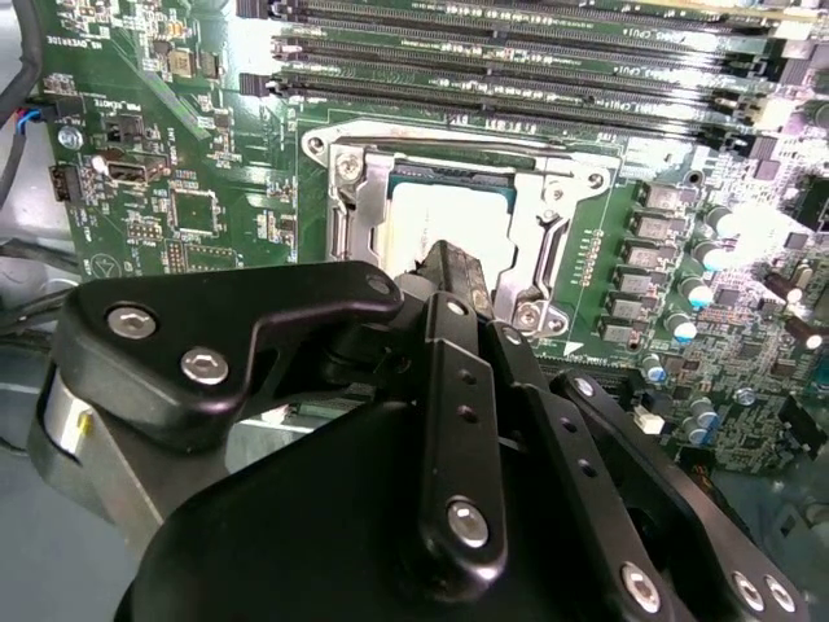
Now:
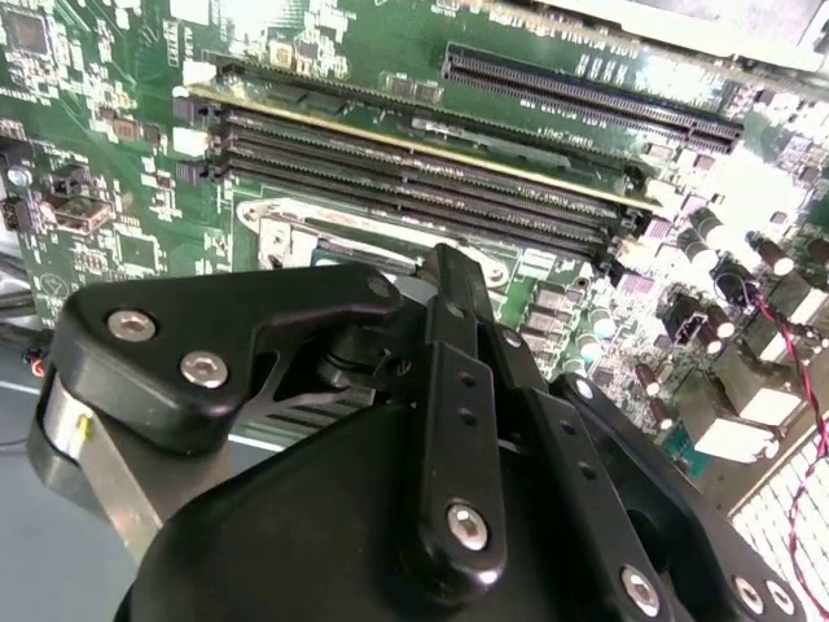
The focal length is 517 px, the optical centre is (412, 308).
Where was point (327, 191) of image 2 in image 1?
[402, 100]
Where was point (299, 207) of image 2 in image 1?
[371, 128]
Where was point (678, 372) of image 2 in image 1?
[816, 279]
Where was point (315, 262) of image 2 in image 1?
[392, 188]
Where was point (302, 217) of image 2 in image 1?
[374, 139]
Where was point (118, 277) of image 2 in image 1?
[173, 246]
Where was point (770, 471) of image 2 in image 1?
out of view
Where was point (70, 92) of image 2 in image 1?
[122, 29]
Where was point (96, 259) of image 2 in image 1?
[150, 228]
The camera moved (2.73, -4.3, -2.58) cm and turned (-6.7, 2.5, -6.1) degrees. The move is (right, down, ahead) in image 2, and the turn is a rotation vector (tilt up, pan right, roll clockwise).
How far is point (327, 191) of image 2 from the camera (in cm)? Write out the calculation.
In image 1: (402, 100)
Lens distortion: small
Without the rotation = (402, 100) rotated by (6.7, -2.5, 6.1) degrees = (405, 25)
Parallax in y = 25 − 191 = -166 px
Pixels from centre = 25 − 308 = -283 px
Depth = (focal length × move down − pixels from centre × move ahead) / parallax = (517 × (-4.3) − (-283) × (-2.58)) / (-166) = (-2223.1 − 730.14) / (-166) = -2953.24 / (-166) = 17.8 cm
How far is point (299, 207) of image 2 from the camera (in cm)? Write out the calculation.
In image 1: (371, 128)
Lens distortion: small
Without the rotation = (371, 128) rotated by (6.7, -2.5, 6.1) degrees = (369, 51)
Parallax in y = 51 − 207 = -156 px
Pixels from centre = 51 − 308 = -257 px
Depth = (focal length × move down − pixels from centre × move ahead) / parallax = (517 × (-4.3) − (-257) × (-2.58)) / (-156) = (-2223.1 − 663.06) / (-156) = -2886.16 / (-156) = 18.5 cm
